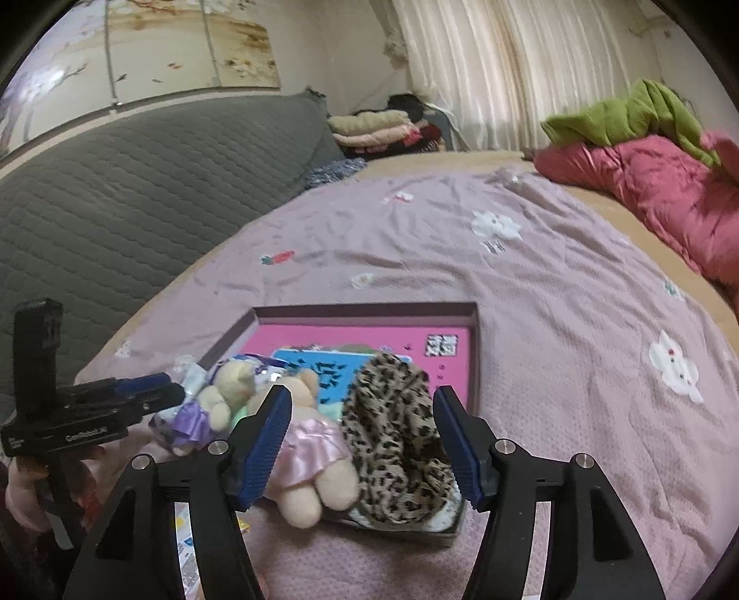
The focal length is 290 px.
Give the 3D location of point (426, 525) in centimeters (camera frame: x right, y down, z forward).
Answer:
(3.2, 10.8, 11.6)

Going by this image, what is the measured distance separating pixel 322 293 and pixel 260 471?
35.3cm

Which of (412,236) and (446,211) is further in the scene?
(446,211)

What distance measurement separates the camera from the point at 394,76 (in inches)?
75.05

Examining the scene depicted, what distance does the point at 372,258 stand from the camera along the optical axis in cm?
44.5

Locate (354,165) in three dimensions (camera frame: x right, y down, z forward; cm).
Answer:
(-5.1, -79.0, 134.7)

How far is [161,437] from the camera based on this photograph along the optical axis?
0.211 metres

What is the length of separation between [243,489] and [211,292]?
0.526 m

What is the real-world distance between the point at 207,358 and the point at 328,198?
0.654m

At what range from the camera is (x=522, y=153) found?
1.154 m

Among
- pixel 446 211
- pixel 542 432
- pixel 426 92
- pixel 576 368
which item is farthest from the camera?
pixel 426 92

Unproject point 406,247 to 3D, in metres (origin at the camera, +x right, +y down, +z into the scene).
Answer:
(0.069, -0.115, 0.461)

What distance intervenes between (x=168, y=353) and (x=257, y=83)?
165.1cm

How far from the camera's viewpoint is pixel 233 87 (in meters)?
1.020

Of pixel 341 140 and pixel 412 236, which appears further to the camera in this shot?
pixel 341 140

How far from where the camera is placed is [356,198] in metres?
0.759

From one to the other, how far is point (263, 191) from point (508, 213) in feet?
3.008

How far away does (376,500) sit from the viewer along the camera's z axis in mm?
119

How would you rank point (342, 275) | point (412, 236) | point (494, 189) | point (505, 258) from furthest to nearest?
point (494, 189) → point (412, 236) → point (342, 275) → point (505, 258)

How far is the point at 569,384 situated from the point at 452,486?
0.148 meters

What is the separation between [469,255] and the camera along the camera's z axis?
390 millimetres

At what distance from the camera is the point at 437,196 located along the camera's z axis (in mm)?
651

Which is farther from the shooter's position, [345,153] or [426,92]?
[426,92]
